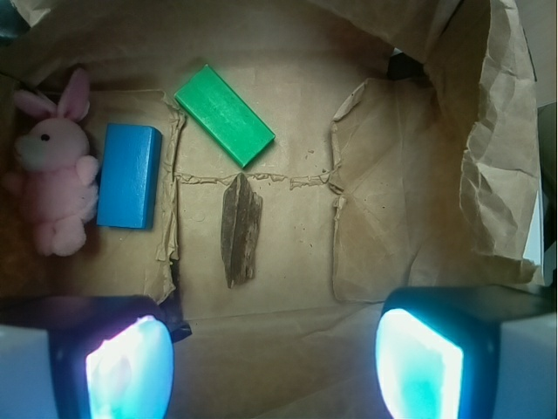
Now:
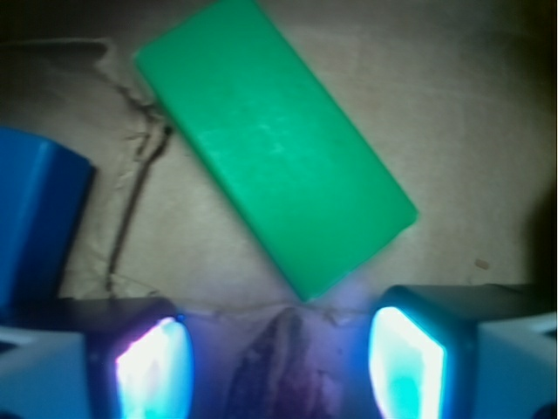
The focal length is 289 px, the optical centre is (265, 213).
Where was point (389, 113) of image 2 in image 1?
[269, 97]
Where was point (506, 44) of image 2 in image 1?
[319, 56]
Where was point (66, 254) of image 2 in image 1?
[160, 167]
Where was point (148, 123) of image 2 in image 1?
[178, 115]
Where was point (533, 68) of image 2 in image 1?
[334, 64]
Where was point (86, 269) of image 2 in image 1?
[168, 171]
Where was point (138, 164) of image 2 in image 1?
[177, 130]
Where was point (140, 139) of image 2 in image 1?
[176, 121]
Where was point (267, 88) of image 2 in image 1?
[220, 100]
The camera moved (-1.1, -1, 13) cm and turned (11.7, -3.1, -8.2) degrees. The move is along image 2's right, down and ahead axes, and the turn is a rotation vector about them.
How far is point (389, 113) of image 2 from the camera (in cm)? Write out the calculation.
In image 1: (269, 97)
Lens distortion: small
Without the rotation = (269, 97) rotated by (-11.7, 3.1, 8.2) degrees = (296, 163)
Shift in x = 296 − 389 = -93 px
Pixels from centre = 296 − 265 = 31 px
Depth = (focal length × move right − pixels from centre × move ahead) ÷ shift = (289 × (-1.1) − 31 × 13) ÷ (-93) = (-317.9 − 403) ÷ (-93) = -720.9 ÷ (-93) = 7.8 cm
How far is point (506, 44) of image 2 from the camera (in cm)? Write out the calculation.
In image 1: (319, 56)
Lens distortion: too large to triangulate
Estimated depth ≈ 7.3 cm
